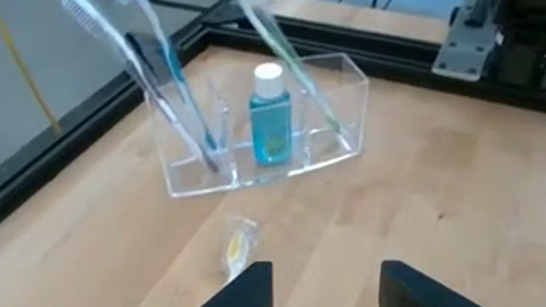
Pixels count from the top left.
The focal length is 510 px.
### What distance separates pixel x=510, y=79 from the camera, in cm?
53.1 centimetres

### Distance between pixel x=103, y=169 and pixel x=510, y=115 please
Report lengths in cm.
40.9 centimetres

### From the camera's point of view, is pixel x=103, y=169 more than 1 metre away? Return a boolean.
false

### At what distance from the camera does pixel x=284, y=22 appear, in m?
0.664 metres

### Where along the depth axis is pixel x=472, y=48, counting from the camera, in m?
0.583 metres

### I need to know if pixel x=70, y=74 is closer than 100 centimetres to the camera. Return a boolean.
false

